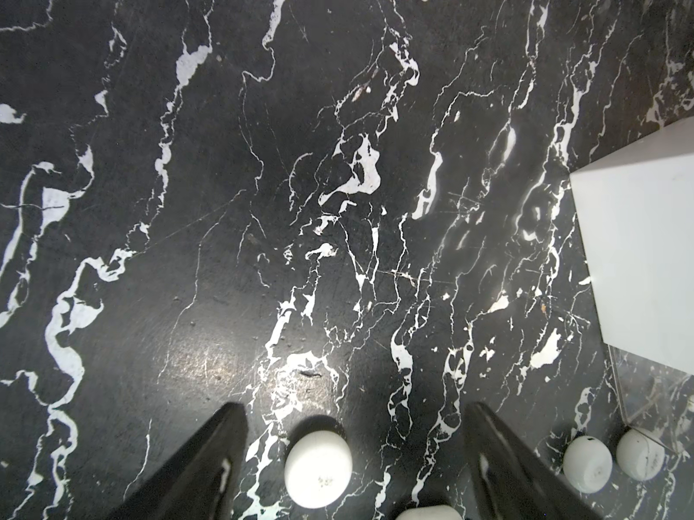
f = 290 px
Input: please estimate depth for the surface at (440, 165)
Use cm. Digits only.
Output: 22.7
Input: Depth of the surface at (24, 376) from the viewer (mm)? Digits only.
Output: 180
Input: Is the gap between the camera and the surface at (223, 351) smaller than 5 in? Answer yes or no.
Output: No
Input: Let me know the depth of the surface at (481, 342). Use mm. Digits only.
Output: 254
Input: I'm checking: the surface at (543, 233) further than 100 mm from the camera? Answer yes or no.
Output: Yes
